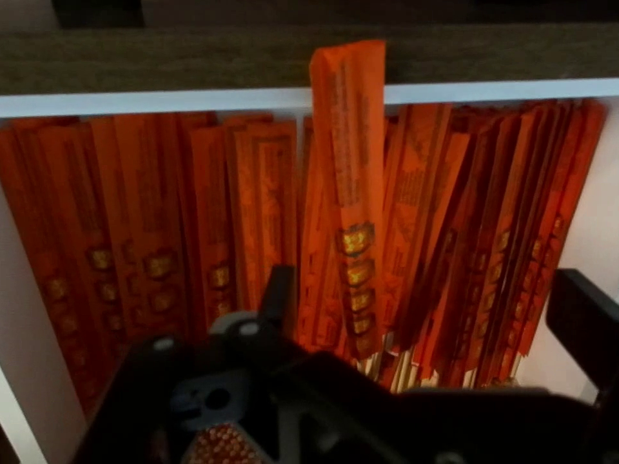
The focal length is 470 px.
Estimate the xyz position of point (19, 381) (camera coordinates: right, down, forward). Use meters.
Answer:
(-0.147, 0.076, 0.248)

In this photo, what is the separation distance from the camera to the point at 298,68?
0.511 feet

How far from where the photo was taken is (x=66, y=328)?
0.971ft

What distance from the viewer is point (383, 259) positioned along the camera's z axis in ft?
0.971

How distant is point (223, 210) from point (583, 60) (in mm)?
194

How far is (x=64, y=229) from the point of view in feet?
0.905

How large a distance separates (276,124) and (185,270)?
0.112 meters

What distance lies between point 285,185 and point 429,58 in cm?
13.6

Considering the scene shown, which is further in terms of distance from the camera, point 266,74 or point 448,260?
point 448,260

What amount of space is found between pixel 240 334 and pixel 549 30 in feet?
0.471

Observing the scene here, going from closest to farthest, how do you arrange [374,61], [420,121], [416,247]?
[374,61], [420,121], [416,247]

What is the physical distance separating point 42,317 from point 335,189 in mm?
200

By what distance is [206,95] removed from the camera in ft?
0.525

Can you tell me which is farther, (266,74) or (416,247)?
(416,247)

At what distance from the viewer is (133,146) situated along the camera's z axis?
258mm

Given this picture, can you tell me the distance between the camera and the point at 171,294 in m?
0.306

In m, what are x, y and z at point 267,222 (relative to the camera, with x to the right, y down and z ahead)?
(-0.025, -0.006, 0.289)

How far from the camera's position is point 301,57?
15.4cm

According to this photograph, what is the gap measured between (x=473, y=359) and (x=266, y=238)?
7.06 inches

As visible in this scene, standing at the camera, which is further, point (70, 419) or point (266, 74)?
point (70, 419)

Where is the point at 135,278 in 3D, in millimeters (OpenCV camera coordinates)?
(-107, 29, 296)

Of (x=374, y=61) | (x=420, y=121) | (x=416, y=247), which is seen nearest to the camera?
(x=374, y=61)

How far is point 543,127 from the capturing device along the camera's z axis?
265 mm
